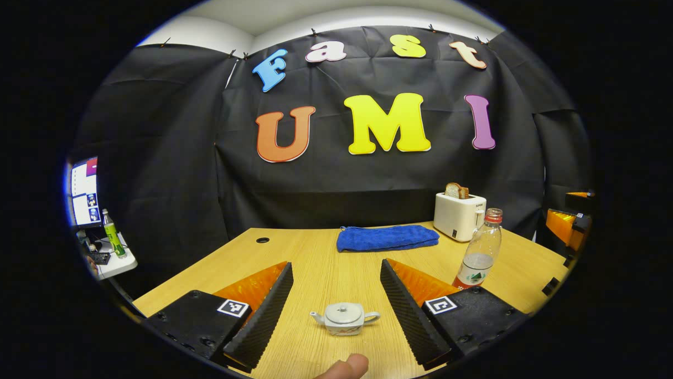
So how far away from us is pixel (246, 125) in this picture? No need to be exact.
30 inches
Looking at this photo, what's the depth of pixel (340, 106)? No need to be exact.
27 inches
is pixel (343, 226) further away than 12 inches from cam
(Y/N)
Y
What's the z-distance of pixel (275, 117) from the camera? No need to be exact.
30 inches
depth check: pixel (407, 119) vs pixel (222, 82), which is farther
Pixel (222, 82)
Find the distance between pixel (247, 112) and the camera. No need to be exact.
30 inches
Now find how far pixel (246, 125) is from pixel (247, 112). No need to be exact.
4 inches
